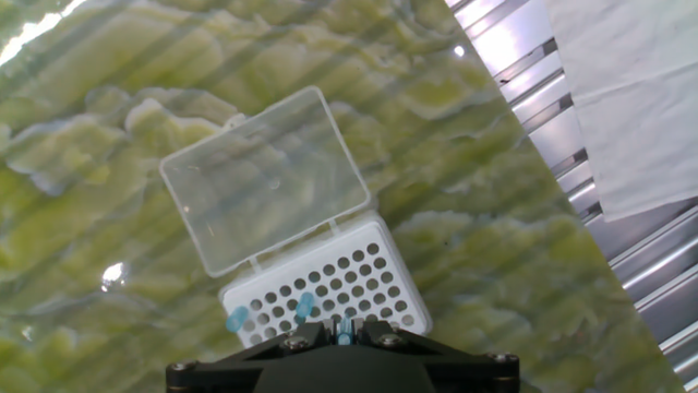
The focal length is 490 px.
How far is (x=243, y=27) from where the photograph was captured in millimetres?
351

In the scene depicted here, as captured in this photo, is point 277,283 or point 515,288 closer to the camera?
point 277,283

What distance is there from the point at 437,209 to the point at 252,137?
147 millimetres

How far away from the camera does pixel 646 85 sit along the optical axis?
354 millimetres

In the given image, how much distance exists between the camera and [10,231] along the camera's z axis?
0.371 meters

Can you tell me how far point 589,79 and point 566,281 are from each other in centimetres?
14.9

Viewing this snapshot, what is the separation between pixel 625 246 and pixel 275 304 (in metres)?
0.261

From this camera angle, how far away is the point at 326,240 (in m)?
0.320

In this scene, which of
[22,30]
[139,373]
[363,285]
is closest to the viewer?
[363,285]

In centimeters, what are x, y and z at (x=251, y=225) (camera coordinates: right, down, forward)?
(-7.6, 2.5, 36.8)

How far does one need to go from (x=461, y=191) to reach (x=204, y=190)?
0.190 meters

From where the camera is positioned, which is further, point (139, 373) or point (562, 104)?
point (139, 373)

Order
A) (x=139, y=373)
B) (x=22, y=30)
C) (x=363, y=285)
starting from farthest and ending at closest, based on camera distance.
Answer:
(x=139, y=373) > (x=22, y=30) > (x=363, y=285)

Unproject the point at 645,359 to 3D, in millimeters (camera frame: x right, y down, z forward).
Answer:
(224, 128, 379)

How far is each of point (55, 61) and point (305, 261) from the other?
233 millimetres

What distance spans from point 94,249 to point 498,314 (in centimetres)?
30.9

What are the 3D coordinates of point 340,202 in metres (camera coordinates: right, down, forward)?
(-0.009, 0.008, 0.365)

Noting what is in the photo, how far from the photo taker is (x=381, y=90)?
0.355 meters

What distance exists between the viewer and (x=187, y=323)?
378 millimetres

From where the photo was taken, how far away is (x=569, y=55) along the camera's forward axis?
0.352 m

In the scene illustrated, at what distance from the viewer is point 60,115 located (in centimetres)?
36.0

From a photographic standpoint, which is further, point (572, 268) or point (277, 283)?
point (572, 268)

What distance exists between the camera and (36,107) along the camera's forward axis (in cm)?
35.9
